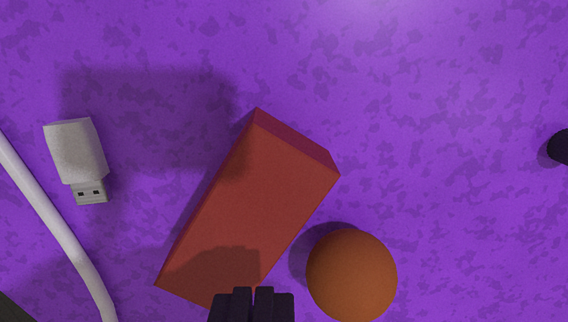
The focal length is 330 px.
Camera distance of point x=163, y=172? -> 146 mm.
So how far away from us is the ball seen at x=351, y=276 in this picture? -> 126 mm.
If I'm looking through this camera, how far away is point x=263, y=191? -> 118 mm.
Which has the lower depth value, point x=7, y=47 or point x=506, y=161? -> Point x=7, y=47.
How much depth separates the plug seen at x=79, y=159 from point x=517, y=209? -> 27 mm.
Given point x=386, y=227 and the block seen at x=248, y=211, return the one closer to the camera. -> The block seen at x=248, y=211.
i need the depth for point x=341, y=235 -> 140 mm.
